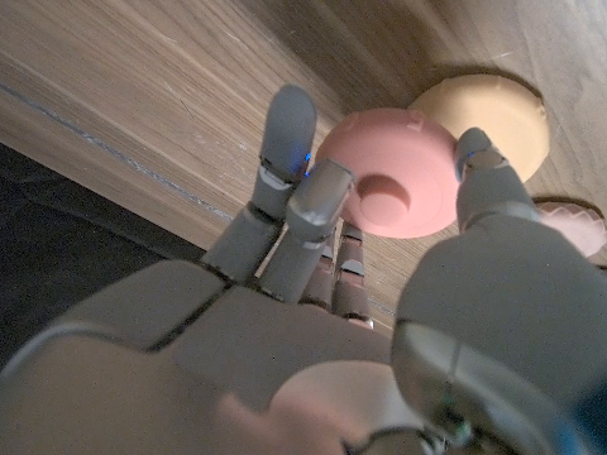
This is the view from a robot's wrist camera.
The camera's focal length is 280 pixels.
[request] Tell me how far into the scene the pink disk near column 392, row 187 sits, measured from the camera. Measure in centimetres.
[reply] About 12.7 cm from the camera.
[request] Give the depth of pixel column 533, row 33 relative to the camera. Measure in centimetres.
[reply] Pixel column 533, row 33 sits about 12.6 cm away.
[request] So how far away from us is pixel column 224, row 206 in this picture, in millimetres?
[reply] Estimated at 449 mm.
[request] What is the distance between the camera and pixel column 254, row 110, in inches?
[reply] 9.9 in, roughly.
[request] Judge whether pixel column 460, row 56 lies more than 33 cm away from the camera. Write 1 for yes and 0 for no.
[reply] 0
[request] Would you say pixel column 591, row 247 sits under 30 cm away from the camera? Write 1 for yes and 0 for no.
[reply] 1
